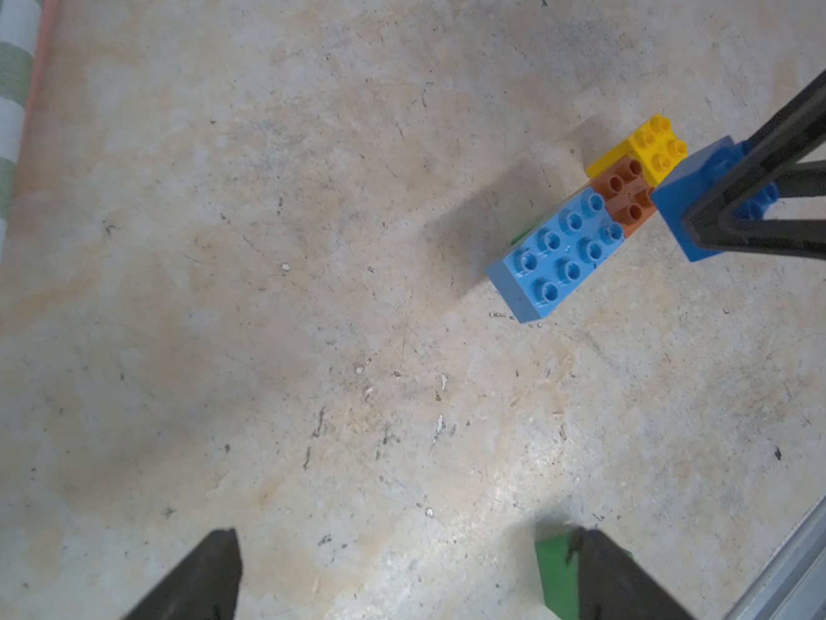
Q1. From the gripper, is the light blue brick near (568, 245) toward the left or right edge of the image?
A1. Right.

Q2. As pictured, are the gripper fingers to the right or the left of the orange-brown brick near (623, 185)?
A2. Left.

Q3. Suppose the gripper extends 0.28 m forward. Do the fingertips end up beyond the point level with the orange-brown brick near (623, 185)?
A3. Yes.

